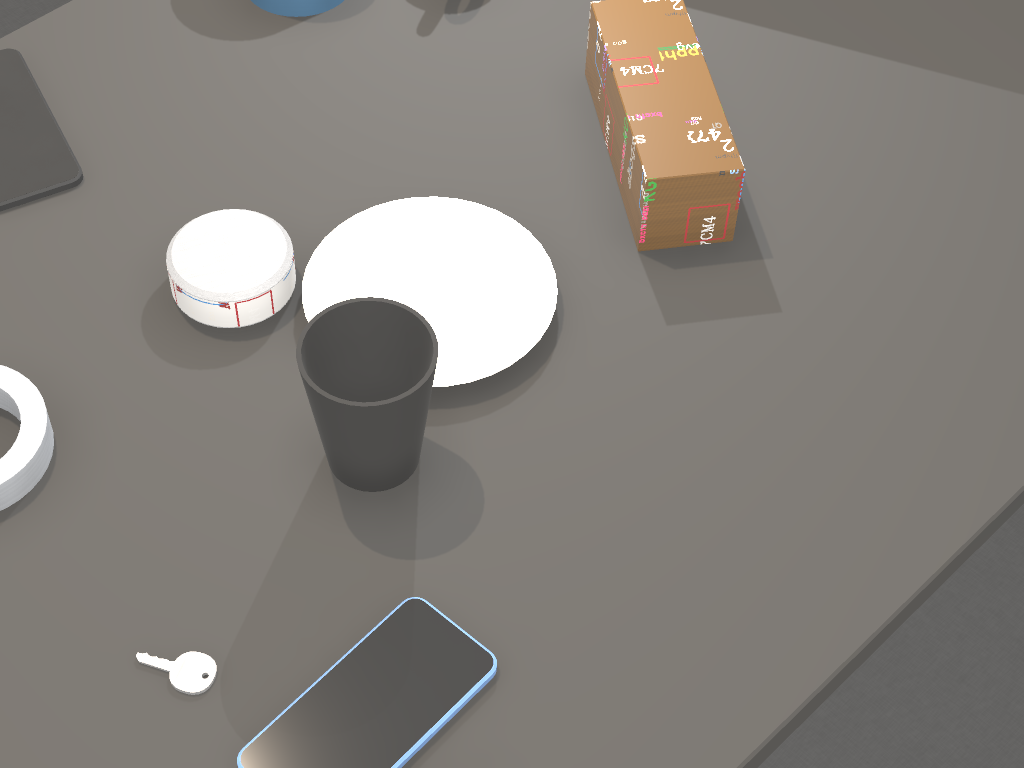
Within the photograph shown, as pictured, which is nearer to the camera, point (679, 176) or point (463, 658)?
point (463, 658)

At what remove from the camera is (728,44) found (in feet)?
4.461

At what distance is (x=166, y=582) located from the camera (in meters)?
1.038

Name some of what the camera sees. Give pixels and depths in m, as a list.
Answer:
- plate [443, 278]: 1.192 m
- box [662, 124]: 1.196 m

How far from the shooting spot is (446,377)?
3.684 feet

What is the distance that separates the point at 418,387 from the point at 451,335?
16.0cm

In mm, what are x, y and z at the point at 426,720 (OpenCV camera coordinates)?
(-48, 190, 976)

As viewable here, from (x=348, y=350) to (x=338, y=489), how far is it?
8.8 centimetres

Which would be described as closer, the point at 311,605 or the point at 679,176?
the point at 311,605

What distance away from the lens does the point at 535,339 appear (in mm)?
1143

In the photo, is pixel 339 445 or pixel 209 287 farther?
pixel 209 287

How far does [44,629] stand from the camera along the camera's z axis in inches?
39.98

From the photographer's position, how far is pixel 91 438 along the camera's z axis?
3.620 ft

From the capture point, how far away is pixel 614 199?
4.099 ft

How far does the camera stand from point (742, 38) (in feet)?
4.478

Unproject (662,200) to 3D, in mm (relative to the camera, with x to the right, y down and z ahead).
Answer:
(103, -125, 1180)

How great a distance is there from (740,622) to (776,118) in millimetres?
446

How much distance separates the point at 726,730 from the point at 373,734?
0.201 m
